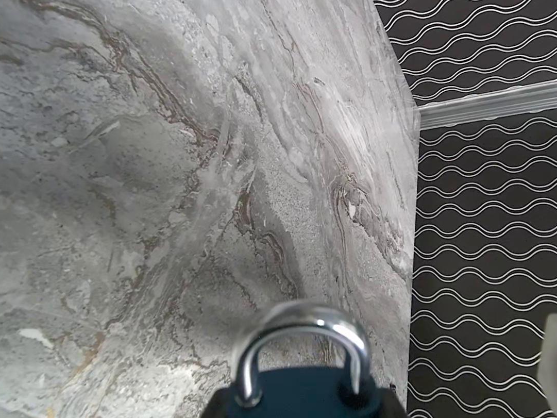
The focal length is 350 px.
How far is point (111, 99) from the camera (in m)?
0.17
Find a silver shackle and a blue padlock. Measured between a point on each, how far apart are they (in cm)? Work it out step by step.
Silver shackle: pixel (293, 318), depth ≈ 7.2 cm
Blue padlock: pixel (301, 412), depth ≈ 8.0 cm
Difference across the image ≈ 2.3 cm
Depth difference = 8.0 − 7.2 = 0.8 cm
Total distance = √(difference across the image² + depth difference²) = √(2.3² + 0.8²) = 2.4 cm
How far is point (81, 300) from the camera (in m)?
0.16
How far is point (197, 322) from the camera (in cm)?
21.6
